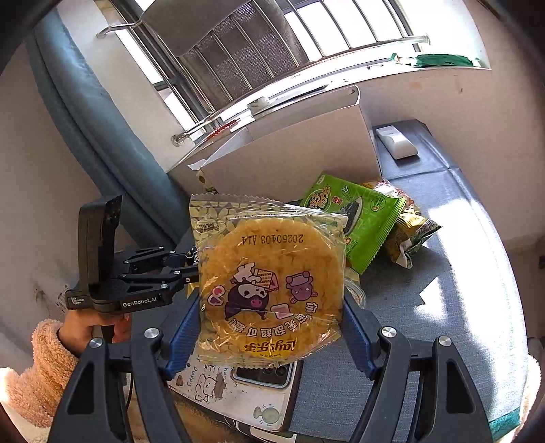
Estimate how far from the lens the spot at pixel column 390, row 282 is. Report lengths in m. Approximately 0.168 m.
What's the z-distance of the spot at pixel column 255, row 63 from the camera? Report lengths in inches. It's roughly 28.3 in from the lens.
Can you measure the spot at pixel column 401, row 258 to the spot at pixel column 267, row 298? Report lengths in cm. Around 13.6 cm.
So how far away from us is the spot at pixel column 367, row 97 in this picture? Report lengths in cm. Its depth is about 37.5 cm.
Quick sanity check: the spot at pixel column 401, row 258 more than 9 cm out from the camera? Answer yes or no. yes
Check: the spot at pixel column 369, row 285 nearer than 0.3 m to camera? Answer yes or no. yes
